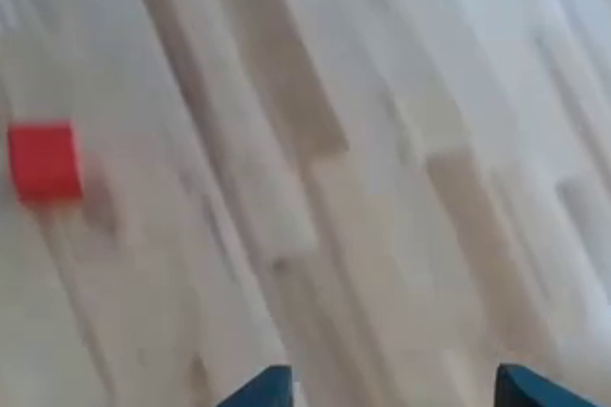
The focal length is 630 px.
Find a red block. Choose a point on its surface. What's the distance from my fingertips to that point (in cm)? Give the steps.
Where the fingertips would meet: at (402, 390), depth ~ 10.9 cm
Red block: at (47, 179), depth ~ 29.9 cm
Ahead = object depth - fingertip depth = 29.9 - 10.9 = 19.0 cm
Right of the fingertips ~ -15.2 cm
Down from the fingertips ~ -6.9 cm
Total distance = sqrt(ahead**2 + right**2 + down**2) = sqrt(19.0**2 + (-15.2)**2 + (-6.9)**2) = 25.3 cm
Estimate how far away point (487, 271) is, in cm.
40.3
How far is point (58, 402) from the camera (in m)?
0.303
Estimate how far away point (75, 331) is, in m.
0.314
